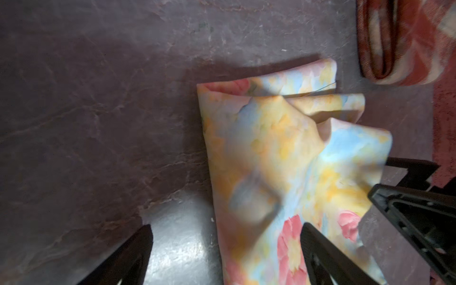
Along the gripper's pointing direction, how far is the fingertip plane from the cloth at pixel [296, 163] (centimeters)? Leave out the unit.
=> 2.5
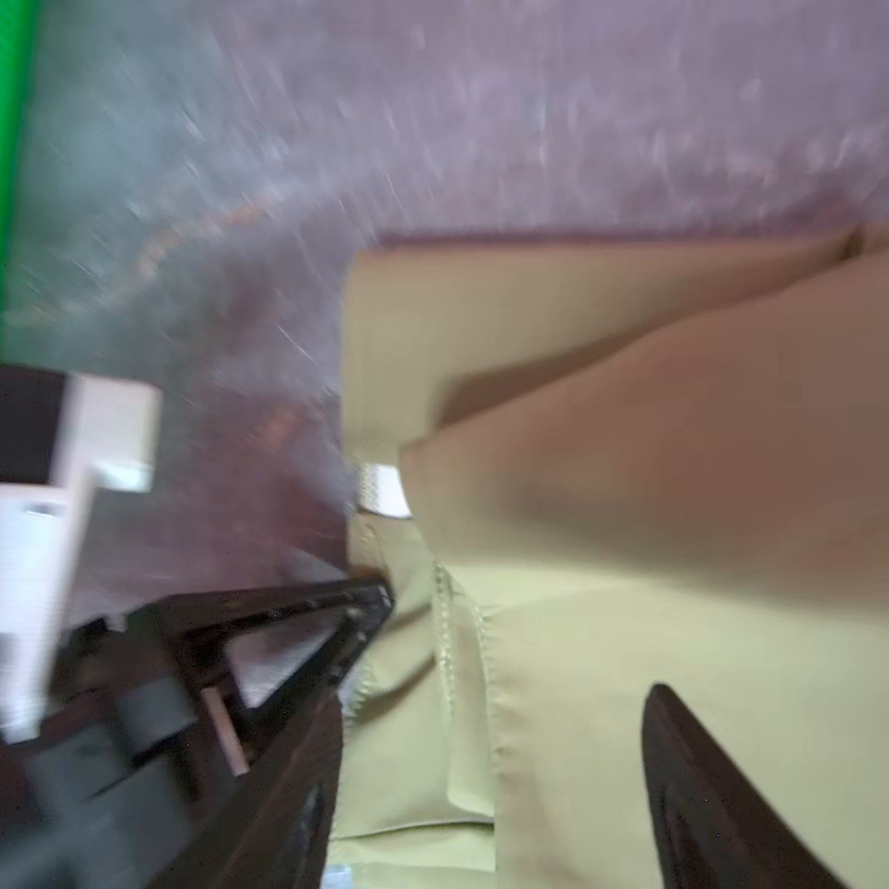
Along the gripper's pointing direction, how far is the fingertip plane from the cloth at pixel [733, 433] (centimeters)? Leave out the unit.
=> 6.9
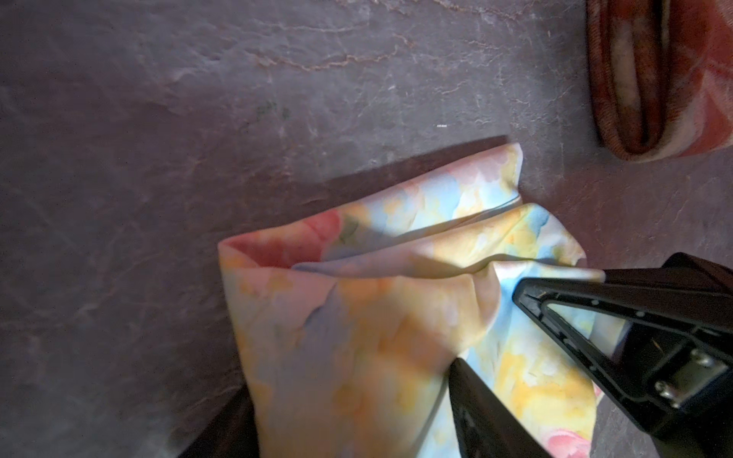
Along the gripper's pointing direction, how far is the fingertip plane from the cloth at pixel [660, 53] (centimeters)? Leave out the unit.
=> 13.0
